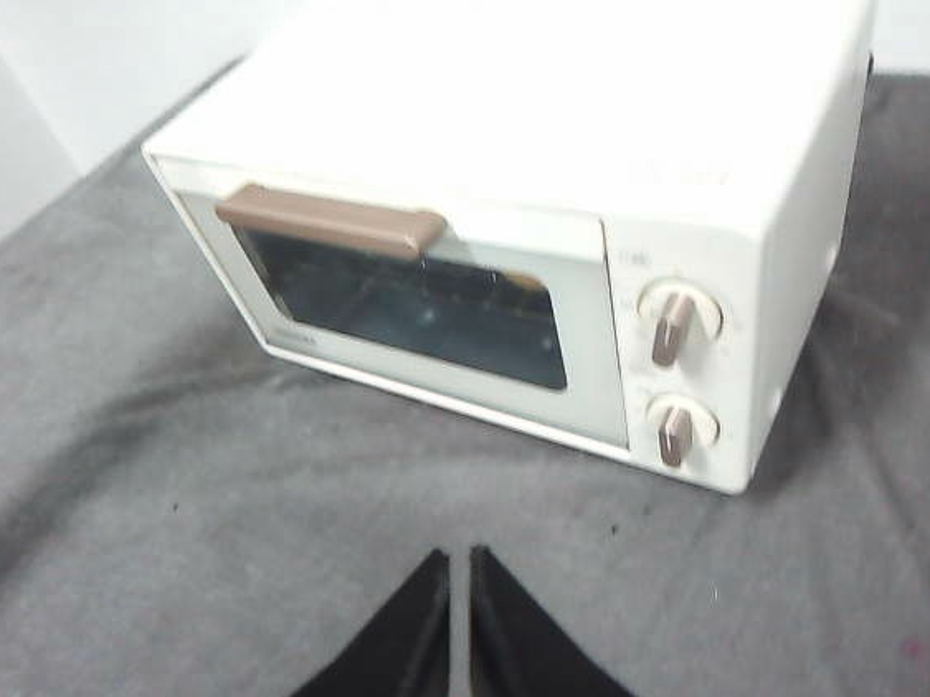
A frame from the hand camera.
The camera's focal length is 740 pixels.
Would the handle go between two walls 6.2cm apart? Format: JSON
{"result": true}

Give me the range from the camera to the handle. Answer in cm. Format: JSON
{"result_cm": 36.6}

